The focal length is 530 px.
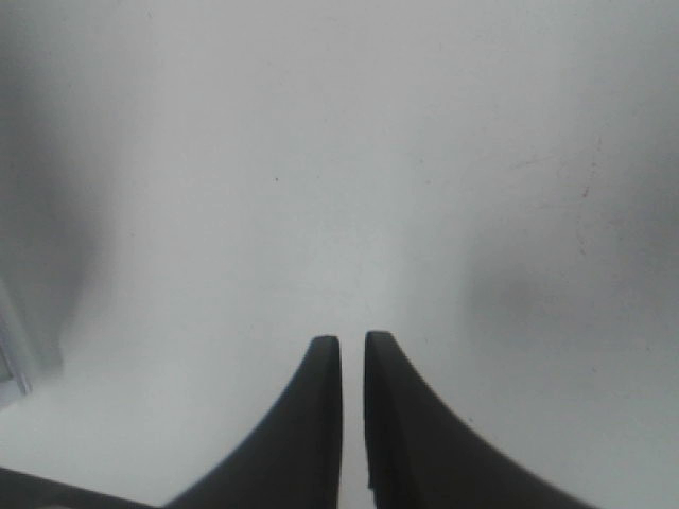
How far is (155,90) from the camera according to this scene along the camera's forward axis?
247 millimetres

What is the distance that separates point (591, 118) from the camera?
200 mm

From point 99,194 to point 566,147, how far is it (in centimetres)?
20.9

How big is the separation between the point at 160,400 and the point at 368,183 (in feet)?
0.46

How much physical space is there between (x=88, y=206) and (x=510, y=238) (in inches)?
7.72

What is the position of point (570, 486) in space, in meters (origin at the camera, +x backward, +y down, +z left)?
(-0.204, 0.096, -0.088)

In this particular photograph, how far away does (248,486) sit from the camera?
0.07m

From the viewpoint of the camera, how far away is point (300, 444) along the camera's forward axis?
0.248 feet

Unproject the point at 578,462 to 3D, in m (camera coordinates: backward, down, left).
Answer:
(-0.203, 0.086, -0.090)

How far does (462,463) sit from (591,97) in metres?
0.17

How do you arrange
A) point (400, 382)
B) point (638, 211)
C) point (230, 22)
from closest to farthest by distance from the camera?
point (400, 382), point (638, 211), point (230, 22)

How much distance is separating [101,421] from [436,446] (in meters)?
0.23

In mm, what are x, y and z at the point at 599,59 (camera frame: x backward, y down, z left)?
(-199, -65, -96)

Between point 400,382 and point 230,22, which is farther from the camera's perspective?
point 230,22

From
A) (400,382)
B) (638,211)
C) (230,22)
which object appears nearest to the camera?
(400,382)

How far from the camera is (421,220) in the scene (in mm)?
216

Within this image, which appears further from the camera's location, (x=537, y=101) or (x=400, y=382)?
(x=537, y=101)

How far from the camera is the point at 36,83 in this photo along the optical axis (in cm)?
26.6

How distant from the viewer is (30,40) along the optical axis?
0.27m

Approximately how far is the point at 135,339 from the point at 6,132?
126mm

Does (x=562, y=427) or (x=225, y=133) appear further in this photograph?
(x=225, y=133)

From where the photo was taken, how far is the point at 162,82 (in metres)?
0.25

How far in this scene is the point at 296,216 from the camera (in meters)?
0.23
